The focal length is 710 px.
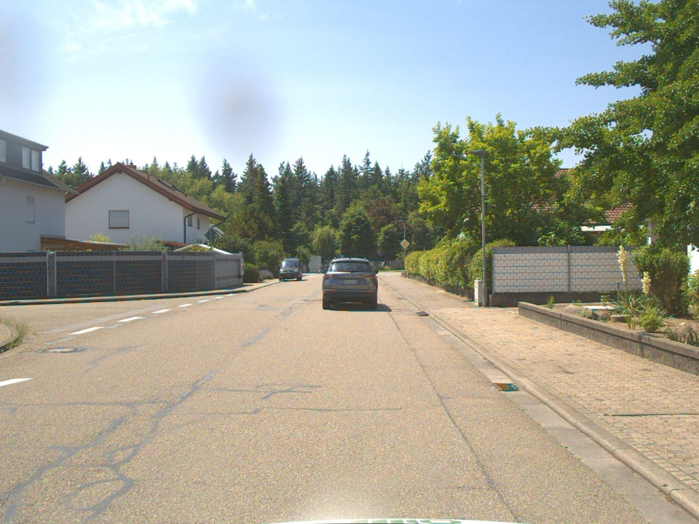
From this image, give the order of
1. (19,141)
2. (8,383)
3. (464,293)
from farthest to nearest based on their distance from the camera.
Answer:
(19,141) → (464,293) → (8,383)

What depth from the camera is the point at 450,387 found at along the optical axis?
8.48m

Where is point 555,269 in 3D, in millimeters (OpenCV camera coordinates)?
(6656, 237, 22654)

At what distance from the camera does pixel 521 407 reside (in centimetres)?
738

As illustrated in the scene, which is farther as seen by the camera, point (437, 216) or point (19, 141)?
point (19, 141)

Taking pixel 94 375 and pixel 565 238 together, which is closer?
pixel 94 375

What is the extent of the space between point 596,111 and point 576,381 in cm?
395

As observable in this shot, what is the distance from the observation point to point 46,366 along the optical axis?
10628mm

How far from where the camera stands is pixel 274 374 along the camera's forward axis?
9.47m

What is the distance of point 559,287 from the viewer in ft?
74.4

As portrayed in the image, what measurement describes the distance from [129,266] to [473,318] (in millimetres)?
19969

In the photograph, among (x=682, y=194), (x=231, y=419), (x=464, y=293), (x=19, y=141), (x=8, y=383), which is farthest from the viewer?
(x=19, y=141)

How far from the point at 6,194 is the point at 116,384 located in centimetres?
3181

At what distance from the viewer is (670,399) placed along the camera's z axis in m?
7.43

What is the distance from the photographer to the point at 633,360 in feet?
33.2

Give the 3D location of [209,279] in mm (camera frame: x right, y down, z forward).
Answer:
(-7530, 906, 38056)

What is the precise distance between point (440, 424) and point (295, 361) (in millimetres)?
4377

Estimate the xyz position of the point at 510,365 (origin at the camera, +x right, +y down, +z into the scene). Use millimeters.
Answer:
(2311, 1420, 10057)

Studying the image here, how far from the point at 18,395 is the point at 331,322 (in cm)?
953

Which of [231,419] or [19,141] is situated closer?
[231,419]

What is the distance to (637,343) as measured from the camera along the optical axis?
1091cm

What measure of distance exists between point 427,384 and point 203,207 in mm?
50990

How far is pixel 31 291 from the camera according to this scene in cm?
3038
